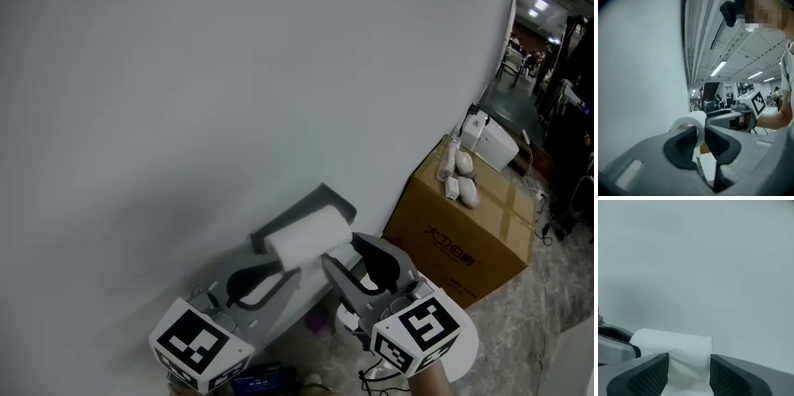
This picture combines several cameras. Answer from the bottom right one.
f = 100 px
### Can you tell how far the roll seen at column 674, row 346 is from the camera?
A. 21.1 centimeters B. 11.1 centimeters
B

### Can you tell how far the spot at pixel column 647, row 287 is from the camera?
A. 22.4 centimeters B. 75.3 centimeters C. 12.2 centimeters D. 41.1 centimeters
A

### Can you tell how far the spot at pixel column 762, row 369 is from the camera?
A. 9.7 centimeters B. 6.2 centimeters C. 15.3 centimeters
B

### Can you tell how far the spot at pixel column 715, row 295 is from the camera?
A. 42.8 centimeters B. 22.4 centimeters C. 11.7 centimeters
B

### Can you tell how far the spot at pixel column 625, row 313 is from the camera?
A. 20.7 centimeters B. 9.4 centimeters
A

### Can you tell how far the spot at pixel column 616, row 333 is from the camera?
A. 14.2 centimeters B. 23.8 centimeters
A

